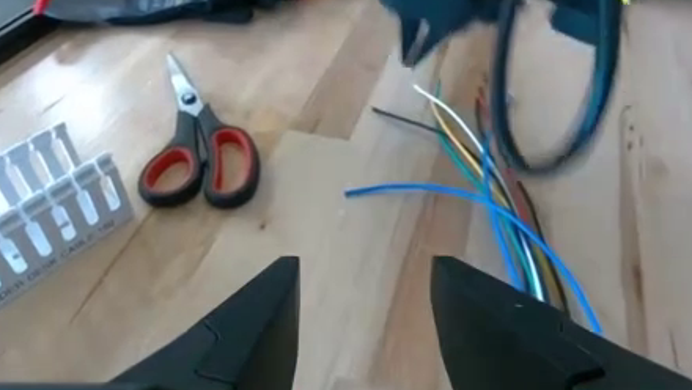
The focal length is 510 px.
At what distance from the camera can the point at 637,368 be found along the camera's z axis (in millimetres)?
63

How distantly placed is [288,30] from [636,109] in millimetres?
287

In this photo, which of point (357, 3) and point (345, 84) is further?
point (357, 3)

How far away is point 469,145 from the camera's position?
1.119 feet

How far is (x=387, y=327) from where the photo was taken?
0.24 metres

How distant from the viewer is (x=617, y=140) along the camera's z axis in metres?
0.34

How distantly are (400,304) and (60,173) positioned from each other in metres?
0.21

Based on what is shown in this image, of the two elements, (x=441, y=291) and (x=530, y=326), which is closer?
(x=530, y=326)

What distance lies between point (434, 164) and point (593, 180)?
95mm

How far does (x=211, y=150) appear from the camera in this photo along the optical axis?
324mm

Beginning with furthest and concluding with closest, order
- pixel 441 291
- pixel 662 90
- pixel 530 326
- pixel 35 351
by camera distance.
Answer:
pixel 662 90, pixel 35 351, pixel 441 291, pixel 530 326

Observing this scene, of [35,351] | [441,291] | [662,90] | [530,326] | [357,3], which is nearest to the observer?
[530,326]

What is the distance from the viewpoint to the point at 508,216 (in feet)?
0.96

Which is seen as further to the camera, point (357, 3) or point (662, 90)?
point (357, 3)

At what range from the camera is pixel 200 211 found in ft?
0.98

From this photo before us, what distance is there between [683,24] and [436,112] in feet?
0.89

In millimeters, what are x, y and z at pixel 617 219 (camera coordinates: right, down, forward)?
(152, 14, 294)

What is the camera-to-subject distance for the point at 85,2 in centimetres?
46.9

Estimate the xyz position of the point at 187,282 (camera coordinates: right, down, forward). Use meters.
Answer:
(-0.082, 0.045, 0.261)

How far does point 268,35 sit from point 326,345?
0.31 m

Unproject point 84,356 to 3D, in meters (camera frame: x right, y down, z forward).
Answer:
(-0.123, 0.076, 0.231)

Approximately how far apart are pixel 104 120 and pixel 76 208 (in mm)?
127

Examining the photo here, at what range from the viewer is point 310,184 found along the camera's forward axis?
12.39 inches
